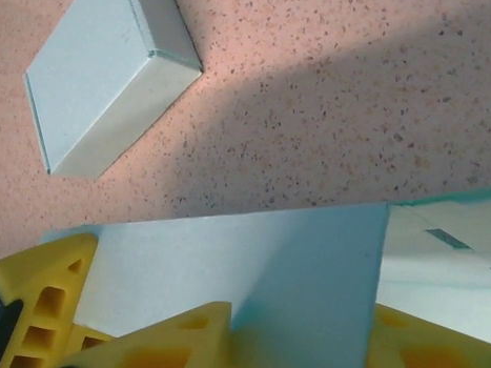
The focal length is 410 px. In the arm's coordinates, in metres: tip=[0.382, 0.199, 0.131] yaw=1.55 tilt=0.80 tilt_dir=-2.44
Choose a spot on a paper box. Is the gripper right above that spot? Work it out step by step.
Paper box: pixel (309, 271)
Going straight down, the gripper lands at: (290, 323)
Offset right in the picture ~ 0.008 m
Offset up in the picture ~ 0.012 m
Picture right, in the arm's axes = (cos(yaw), sin(yaw)) = (cos(1.55), sin(1.55)) = (0.021, 1.000)
Picture up, in the arm's axes = (-sin(yaw), cos(yaw)) = (-1.000, 0.021)
Move = offset right * picture right + offset up * picture up = 0.008 * (0.021, 1.000) + 0.012 * (-1.000, 0.021) = (-0.012, 0.008) m
Target = tip + move = (0.382, 0.199) + (-0.012, 0.008) = (0.370, 0.207) m
Length of the move = sqrt((-0.012)**2 + 0.008**2) = 0.014 m
Lined up (within 0.02 m)? 0.014 < 0.02, so yes
